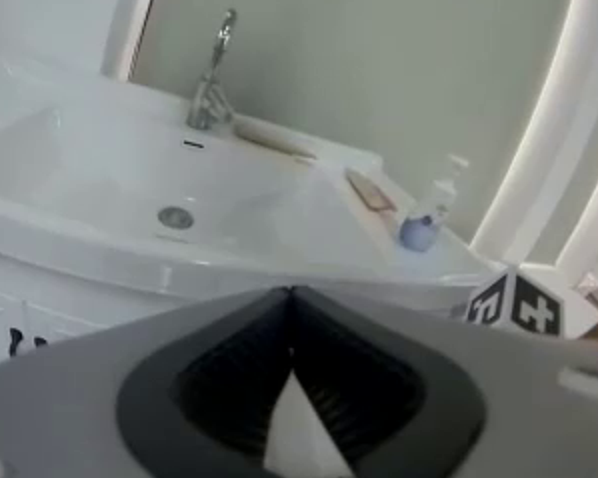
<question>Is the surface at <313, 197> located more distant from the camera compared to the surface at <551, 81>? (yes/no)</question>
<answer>no</answer>
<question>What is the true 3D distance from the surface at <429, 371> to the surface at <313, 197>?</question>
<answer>61.1 centimeters</answer>
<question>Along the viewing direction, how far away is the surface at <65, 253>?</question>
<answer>23.2 centimeters</answer>
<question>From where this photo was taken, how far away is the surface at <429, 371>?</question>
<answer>6.4 centimeters</answer>
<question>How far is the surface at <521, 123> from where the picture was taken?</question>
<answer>108.2 centimeters</answer>
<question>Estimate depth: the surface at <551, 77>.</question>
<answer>99.4 centimeters</answer>
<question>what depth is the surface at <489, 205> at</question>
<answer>129.1 centimeters</answer>
